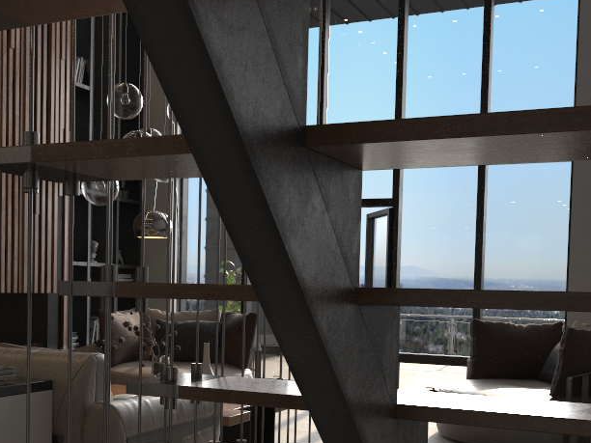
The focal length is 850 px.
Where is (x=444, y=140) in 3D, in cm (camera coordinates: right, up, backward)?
(19, 10, -113)

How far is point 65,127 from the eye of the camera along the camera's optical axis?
839cm

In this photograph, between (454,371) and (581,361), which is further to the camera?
(454,371)

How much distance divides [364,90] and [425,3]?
102 cm

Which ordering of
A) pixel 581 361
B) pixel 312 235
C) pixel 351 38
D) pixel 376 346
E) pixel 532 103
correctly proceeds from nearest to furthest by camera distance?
pixel 312 235 < pixel 376 346 < pixel 581 361 < pixel 532 103 < pixel 351 38

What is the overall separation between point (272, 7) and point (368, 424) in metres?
0.72

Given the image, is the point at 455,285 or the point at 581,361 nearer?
the point at 581,361

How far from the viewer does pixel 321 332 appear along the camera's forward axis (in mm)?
1248

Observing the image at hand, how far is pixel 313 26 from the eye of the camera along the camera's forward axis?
9.45m

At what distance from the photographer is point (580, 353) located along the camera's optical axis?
579 centimetres

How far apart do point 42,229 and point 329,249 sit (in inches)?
281

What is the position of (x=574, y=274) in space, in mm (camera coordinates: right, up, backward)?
(2545, -498, -7881)

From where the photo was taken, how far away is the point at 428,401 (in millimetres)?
1646

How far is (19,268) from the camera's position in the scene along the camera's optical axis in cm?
770

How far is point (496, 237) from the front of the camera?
8.46 meters

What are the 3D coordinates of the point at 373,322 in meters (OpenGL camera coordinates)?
(0.14, -0.18, -1.47)

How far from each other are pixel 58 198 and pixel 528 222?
457 centimetres

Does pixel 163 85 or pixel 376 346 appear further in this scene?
pixel 376 346

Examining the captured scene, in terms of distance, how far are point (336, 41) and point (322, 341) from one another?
833 cm

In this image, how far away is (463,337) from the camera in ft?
27.9

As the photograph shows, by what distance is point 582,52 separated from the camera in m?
8.05

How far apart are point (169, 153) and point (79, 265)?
25.8 ft

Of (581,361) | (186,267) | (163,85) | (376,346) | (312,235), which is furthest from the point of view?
(186,267)
